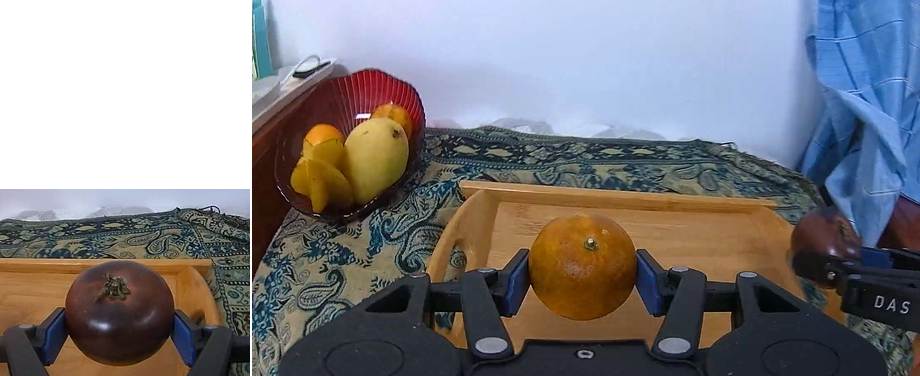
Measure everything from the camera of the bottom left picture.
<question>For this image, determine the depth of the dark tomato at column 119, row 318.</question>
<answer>around 115 millimetres</answer>
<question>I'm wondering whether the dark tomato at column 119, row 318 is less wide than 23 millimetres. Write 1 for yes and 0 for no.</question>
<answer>0</answer>
